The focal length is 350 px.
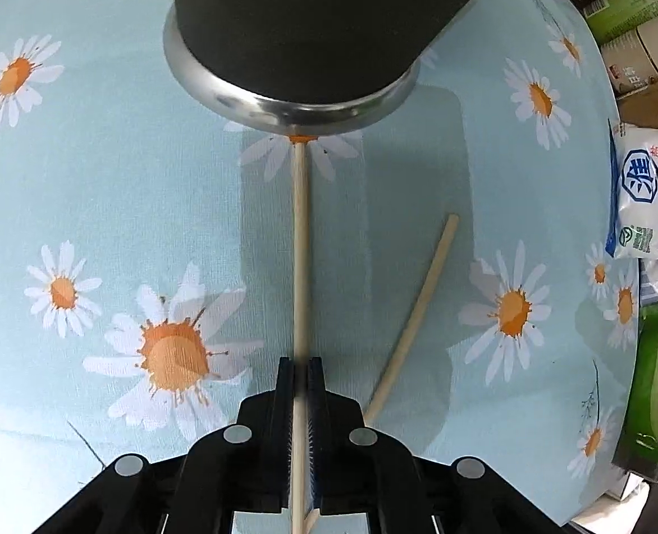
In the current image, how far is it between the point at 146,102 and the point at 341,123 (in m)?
0.08

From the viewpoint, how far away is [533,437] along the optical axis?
16.2 centimetres

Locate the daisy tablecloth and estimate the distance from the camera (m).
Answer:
[48,187], 0.104 m

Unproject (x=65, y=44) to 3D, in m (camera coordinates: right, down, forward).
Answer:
(-0.122, -0.110, 0.103)

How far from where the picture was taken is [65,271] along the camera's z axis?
0.348 feet

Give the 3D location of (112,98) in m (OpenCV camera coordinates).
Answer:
(-0.088, -0.072, 0.111)

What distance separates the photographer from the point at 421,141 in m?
0.14

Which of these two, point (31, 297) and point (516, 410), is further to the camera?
point (516, 410)

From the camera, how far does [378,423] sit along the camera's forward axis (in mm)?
136

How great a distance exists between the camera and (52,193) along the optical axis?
105mm

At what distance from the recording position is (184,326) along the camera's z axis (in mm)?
118

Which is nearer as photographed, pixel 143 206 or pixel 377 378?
pixel 143 206

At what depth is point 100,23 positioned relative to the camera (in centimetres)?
10.8

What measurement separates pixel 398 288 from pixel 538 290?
0.285ft

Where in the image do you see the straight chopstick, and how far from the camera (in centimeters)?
(298,243), 13.0 centimeters

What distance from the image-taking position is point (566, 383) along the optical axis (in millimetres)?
169

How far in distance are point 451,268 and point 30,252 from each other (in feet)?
0.59

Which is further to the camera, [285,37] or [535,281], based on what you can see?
[535,281]
